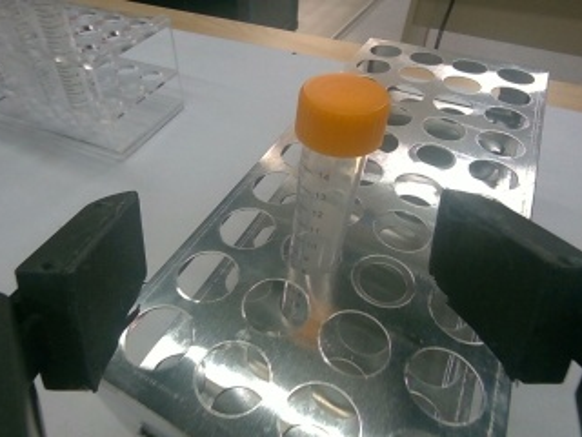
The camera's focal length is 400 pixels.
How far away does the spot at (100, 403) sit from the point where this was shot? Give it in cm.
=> ~16.1 centimetres
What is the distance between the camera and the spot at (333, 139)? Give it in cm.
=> ~8.8 centimetres
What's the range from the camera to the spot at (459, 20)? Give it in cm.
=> ~133.5 centimetres
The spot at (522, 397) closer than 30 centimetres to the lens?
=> Yes
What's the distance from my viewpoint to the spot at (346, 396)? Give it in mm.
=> ~98 millimetres
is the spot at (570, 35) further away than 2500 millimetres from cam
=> No
